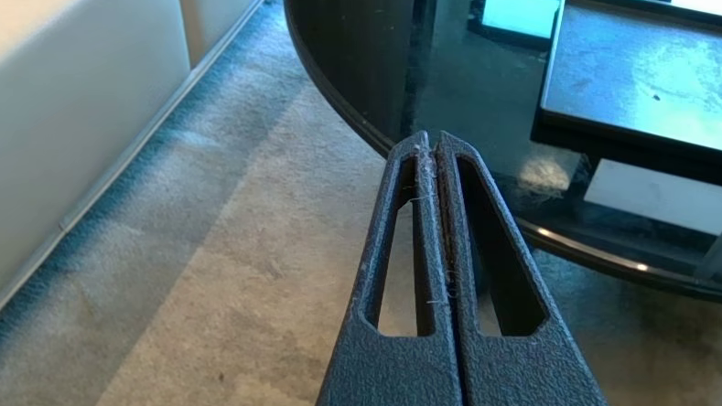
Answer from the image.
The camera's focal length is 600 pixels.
The photo places the spot at pixel (393, 68) at a depth of 24.3 inches.
The estimated depth of the spot at pixel (62, 75) from the camera is 29.8 inches.
The spot at pixel (377, 6) has a depth from the camera of 27.3 inches.
The distance separating the spot at pixel (277, 179) and the spot at pixel (586, 234) is roughly 28.5 inches.
The spot at pixel (277, 179) is at a depth of 44.0 inches.
Along the camera's viewing axis, the spot at pixel (240, 94) is 50.3 inches out.
A string stretched from the spot at pixel (240, 94) to the spot at pixel (226, 243) would measure 15.6 inches.
